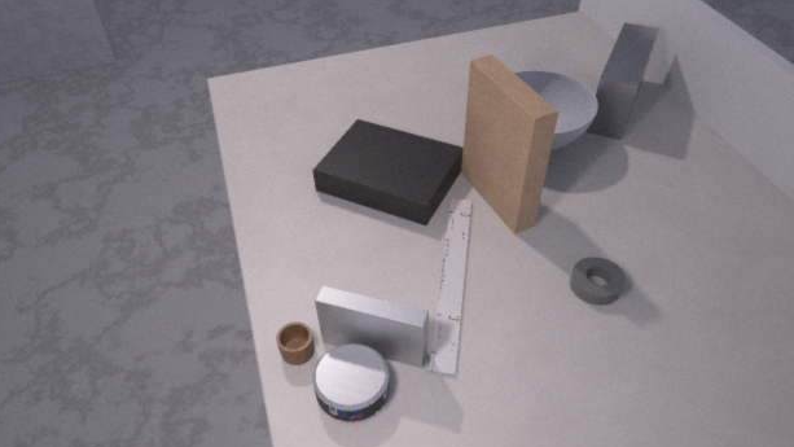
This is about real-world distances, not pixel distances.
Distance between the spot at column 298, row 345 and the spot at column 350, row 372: 9.4 cm
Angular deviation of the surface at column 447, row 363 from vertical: 90°
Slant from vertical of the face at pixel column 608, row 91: 0°
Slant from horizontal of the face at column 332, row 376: 0°
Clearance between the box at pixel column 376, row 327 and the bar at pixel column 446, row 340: 0.5 cm
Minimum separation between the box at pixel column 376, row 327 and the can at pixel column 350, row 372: 0.8 cm
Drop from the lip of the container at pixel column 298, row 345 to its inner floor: 2.6 cm
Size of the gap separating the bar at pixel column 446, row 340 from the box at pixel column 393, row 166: 1.1 cm
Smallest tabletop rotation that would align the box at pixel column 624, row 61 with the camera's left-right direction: 65°
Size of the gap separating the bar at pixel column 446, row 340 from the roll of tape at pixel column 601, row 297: 13.5 cm
